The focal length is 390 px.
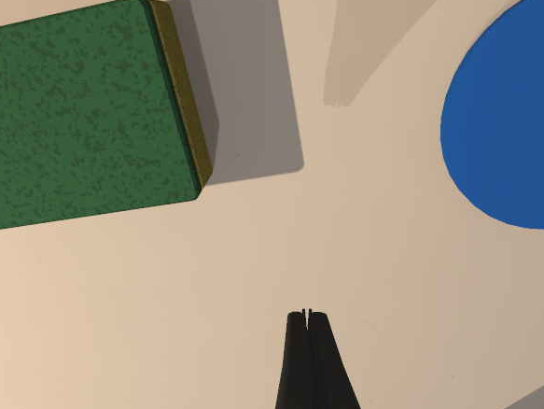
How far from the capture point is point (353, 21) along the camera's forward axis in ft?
0.465

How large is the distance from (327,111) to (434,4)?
0.052m

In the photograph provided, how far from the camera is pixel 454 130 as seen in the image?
0.496ft

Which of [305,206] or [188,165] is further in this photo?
[305,206]

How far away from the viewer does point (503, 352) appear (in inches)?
7.83

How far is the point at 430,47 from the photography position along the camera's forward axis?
14.4 cm

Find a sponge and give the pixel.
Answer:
(84, 116)

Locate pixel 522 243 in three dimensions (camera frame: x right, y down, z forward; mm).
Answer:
(110, 17, 173)

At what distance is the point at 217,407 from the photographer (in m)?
0.229

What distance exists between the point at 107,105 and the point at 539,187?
16.7 cm

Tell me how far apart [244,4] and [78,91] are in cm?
6.5

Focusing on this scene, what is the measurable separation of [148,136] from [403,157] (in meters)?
0.100

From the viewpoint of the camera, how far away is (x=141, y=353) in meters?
0.215

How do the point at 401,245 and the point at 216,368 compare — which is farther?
the point at 216,368

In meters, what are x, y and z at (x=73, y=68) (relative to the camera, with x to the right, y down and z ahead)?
(-0.065, -0.044, 0.128)

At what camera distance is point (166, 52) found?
0.131 meters

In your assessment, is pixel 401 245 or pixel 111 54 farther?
pixel 401 245

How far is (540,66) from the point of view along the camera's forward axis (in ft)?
0.460
